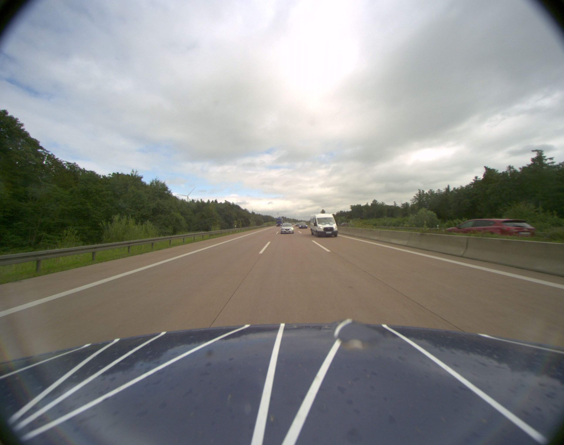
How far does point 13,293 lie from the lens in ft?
17.1

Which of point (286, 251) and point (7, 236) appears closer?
point (286, 251)

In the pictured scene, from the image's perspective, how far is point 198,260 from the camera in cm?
934

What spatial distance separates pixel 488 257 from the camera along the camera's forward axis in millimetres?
6716

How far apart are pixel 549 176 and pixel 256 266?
104560 millimetres

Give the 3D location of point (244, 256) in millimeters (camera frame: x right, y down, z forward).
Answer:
(-1943, 1609, 9984)

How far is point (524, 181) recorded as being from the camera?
237 ft

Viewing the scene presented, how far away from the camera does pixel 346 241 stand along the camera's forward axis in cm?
1560

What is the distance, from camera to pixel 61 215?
1403 inches

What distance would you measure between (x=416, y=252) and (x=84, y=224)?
4622cm

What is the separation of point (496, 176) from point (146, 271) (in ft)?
375

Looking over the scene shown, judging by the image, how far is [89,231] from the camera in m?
33.3

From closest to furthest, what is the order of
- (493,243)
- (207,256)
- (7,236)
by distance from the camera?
(493,243)
(207,256)
(7,236)

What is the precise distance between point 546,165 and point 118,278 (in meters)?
109

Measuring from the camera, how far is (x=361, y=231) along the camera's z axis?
60.2 feet

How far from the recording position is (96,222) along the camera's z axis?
33832mm

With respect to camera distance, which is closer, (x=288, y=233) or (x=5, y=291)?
(x=5, y=291)

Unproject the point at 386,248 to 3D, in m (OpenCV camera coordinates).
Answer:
(5.83, 1.36, 11.16)

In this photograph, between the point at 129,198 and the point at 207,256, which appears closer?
the point at 207,256

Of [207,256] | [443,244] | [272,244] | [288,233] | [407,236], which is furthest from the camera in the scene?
[288,233]

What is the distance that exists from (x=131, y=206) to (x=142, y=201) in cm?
202

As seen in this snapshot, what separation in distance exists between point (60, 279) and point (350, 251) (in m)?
11.8

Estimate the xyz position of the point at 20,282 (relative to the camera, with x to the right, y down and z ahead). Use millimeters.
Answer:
(-8119, 1794, 6128)
